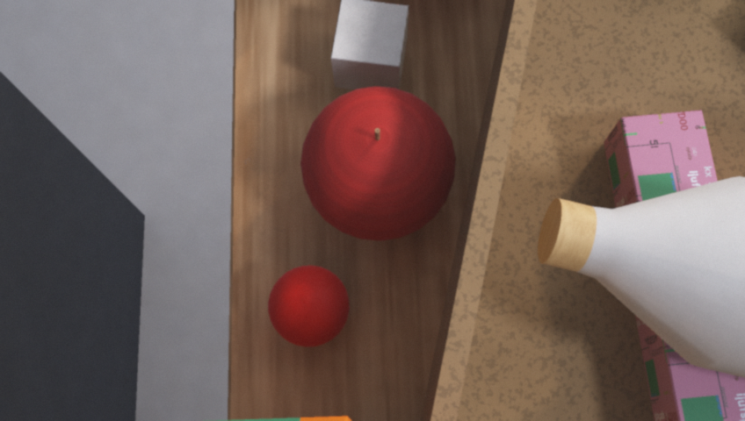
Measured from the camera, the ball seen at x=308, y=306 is 42 cm away.
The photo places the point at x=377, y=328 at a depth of 46 cm.
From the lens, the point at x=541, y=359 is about 45 cm away.
